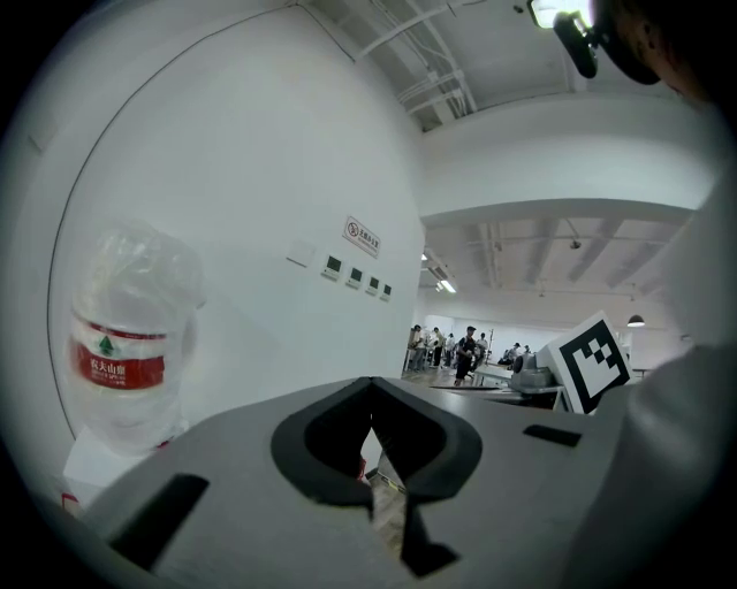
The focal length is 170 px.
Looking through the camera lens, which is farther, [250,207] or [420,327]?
[420,327]

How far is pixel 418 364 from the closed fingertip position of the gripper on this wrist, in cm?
545.1

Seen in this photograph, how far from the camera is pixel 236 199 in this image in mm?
421

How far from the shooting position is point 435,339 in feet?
16.540

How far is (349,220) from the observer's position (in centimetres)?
76.7

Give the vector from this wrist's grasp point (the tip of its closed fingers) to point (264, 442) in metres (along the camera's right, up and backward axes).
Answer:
(-0.043, 0.003, 0.067)

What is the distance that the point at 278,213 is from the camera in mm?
528

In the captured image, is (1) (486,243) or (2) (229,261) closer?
(2) (229,261)

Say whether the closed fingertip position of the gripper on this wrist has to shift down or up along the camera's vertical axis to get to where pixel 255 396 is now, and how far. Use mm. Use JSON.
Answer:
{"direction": "down", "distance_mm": 299}

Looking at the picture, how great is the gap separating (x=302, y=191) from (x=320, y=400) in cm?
71.2

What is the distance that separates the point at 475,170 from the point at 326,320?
1.538 m

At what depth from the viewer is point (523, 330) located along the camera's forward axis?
4331 mm

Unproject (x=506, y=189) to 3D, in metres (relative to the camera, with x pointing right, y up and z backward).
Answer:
(0.953, 0.730, -0.913)

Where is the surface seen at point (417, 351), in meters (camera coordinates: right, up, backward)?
(1.430, -1.699, -4.886)

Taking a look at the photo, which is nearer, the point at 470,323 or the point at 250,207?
the point at 250,207

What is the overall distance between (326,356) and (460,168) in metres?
1.687

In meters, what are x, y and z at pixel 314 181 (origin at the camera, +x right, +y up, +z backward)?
(-0.219, 0.459, -0.617)

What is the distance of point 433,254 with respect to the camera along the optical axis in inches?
159.13

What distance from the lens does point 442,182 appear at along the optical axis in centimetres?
124.9

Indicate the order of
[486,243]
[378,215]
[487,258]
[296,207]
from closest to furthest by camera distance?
[296,207]
[378,215]
[486,243]
[487,258]

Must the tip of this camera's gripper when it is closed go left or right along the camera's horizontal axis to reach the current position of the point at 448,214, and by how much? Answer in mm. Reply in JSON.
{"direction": "right", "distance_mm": 603}

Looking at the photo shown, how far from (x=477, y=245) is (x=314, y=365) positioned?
413.1cm

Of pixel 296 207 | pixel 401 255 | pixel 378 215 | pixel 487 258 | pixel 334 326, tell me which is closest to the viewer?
pixel 296 207

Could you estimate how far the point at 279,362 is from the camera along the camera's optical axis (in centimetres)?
55.7

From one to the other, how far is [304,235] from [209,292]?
37.4 cm

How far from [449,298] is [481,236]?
7.812ft

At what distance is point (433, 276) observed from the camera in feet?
15.489
